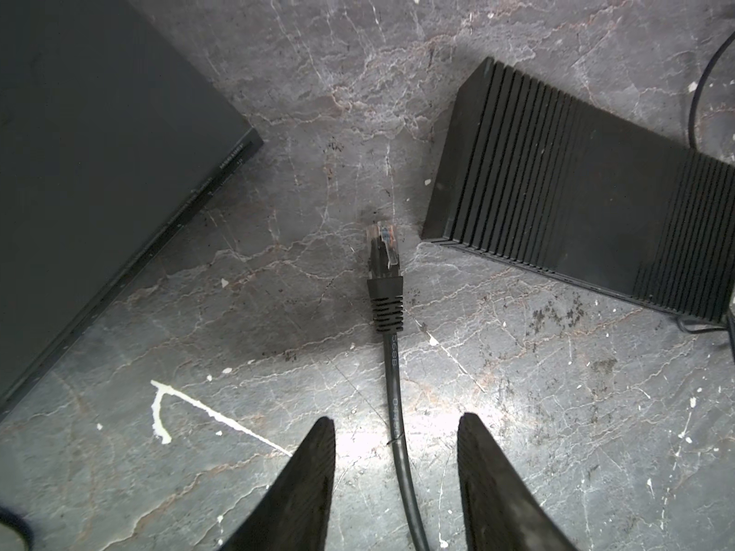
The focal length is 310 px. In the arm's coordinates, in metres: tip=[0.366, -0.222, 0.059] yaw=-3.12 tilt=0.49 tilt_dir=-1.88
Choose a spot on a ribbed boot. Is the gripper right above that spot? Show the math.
Ribbed boot: pixel (387, 306)
Spot straight below the gripper: (375, 380)
Error right in the image ~ 0.004 m
Error up in the image ~ 0.034 m
Image right, in the arm's axes = (cos(yaw), sin(yaw)) = (cos(-3.12), sin(-3.12)) = (-1.000, -0.022)
Image up, in the arm's axes = (-sin(yaw), cos(yaw)) = (0.022, -1.000)
Move = error right * image right + error up * image up = 0.004 * (-1.000, -0.022) + 0.034 * (0.022, -1.000) = (-0.003, -0.034) m
New position = tip + move = (0.366, -0.222) + (-0.003, -0.034) = (0.363, -0.256) m
Distance to move = sqrt((-0.003)**2 + (-0.034)**2) = 0.034 m
Lined up (within 0.02 m)? 0.034 >= 0.02, so no
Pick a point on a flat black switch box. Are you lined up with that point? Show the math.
Flat black switch box: pixel (77, 191)
Spot straight below the gripper: (375, 380)
Error right in the image ~ -0.096 m
Error up in the image ~ 0.072 m
Image right, in the arm's axes = (cos(yaw), sin(yaw)) = (cos(-3.12), sin(-3.12)) = (-1.000, -0.022)
Image up, in the arm's axes = (-sin(yaw), cos(yaw)) = (0.022, -1.000)
Move = error right * image right + error up * image up = -0.096 * (-1.000, -0.022) + 0.072 * (0.022, -1.000) = (0.098, -0.070) m
New position = tip + move = (0.366, -0.222) + (0.098, -0.070) = (0.464, -0.292) m
Distance to move = sqrt(0.098**2 + (-0.070)**2) = 0.120 m
Lined up (within 0.02 m)? 0.120 >= 0.02, so no
